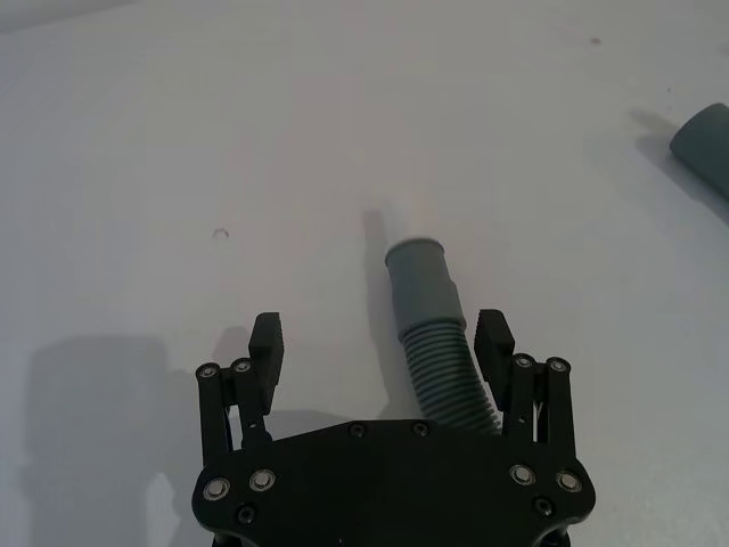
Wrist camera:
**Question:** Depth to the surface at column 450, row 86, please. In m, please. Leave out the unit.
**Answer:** 0.251

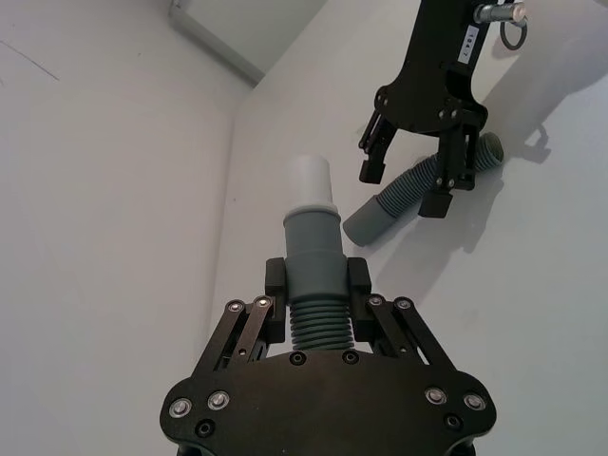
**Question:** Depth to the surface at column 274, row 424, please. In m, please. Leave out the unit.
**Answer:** 0.110

